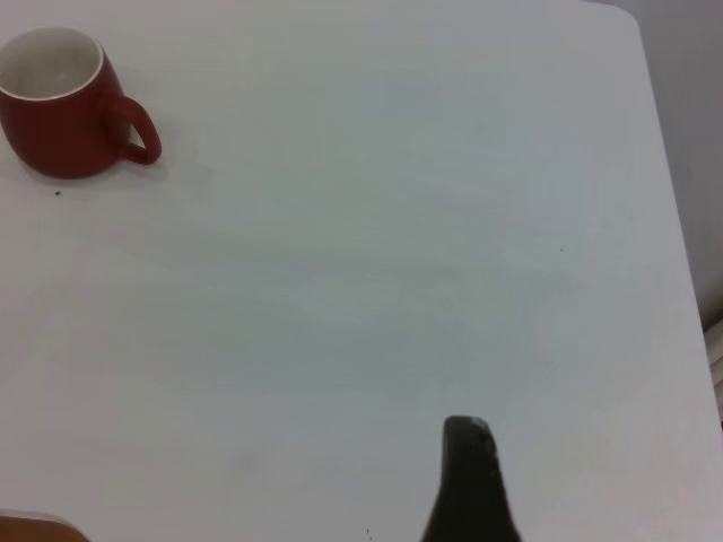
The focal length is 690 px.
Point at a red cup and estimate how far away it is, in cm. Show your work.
Pixel: (66, 113)
Edge pixels: (60, 29), (88, 174)
Apparent span = sqrt((88 - 60)**2 + (174 - 29)**2) = 148 px
Physical span ~ 10.6 cm
Distance = focal length * physical span / apparent span = 690 * 10.6 / 148 = 49.4 cm
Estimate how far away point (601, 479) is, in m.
0.457
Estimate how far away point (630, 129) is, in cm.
61.6
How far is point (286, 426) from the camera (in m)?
0.458
